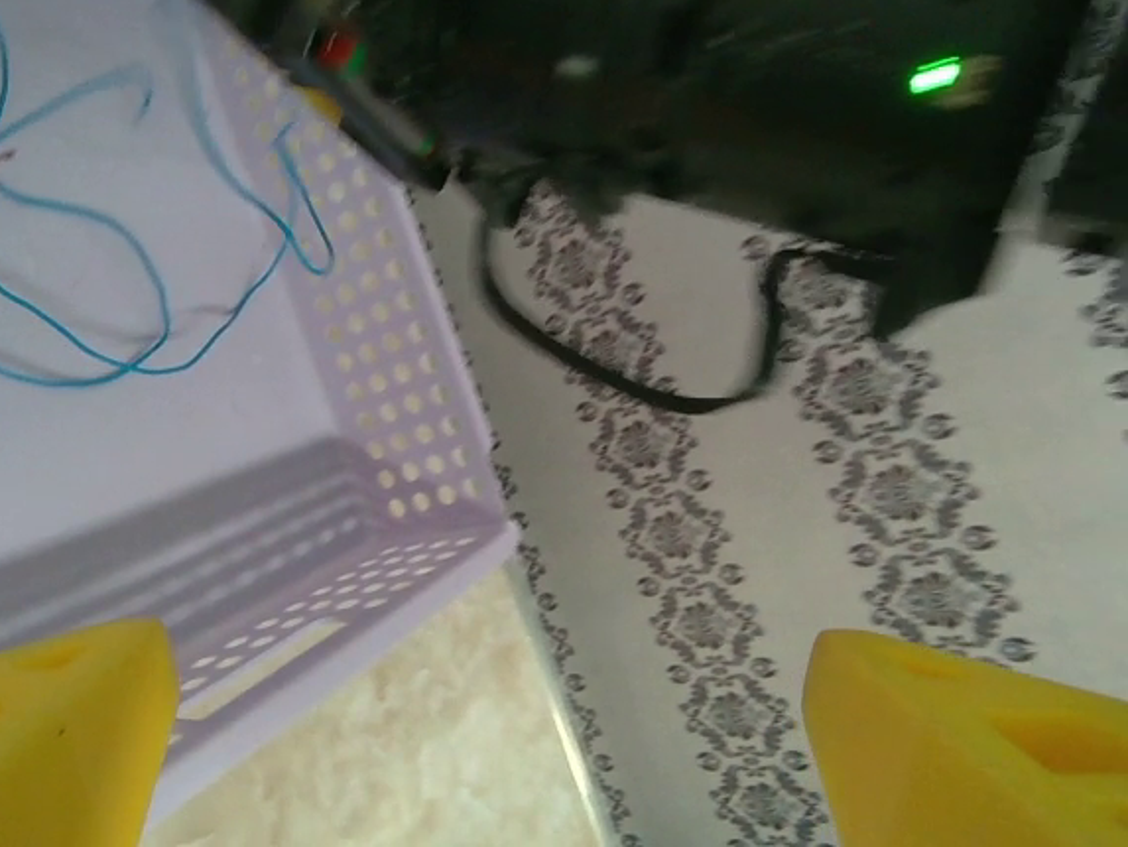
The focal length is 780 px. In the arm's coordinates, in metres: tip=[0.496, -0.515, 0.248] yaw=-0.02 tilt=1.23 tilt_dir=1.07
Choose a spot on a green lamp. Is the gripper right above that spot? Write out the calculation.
Green lamp: pixel (932, 77)
Where the gripper would land: left of the picture
Error right in the picture ≈ 0.022 m
Error up in the picture ≈ 0.080 m
Picture right, in the arm's axes = (cos(yaw), sin(yaw)) = (cos(-0.02), sin(-0.02)) = (1.000, -0.020)
Picture up, in the arm's axes = (-sin(yaw), cos(yaw)) = (0.020, 1.000)
Move = error right × picture right + error up × picture up = 0.022 × (1.000, -0.020) + 0.080 × (0.020, 1.000) = (0.024, 0.080) m
New position = tip + move = (0.496, -0.515) + (0.024, 0.080) = (0.520, -0.435) m
Length of the move = √(0.024² + 0.080²) = 0.084 m
Lined up (within 0.02 m)? 0.084 ≥ 0.02, so no
